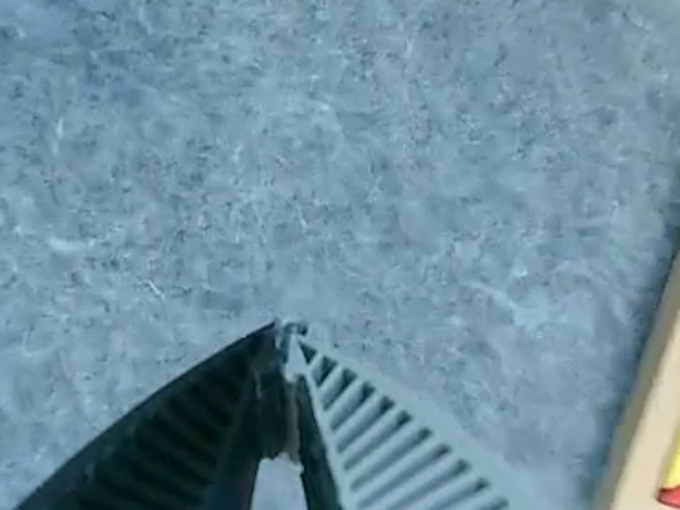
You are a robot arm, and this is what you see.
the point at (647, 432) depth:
0.191 m
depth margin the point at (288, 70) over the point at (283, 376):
0.060 m
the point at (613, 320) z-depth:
0.196 m
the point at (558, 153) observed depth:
0.191 m
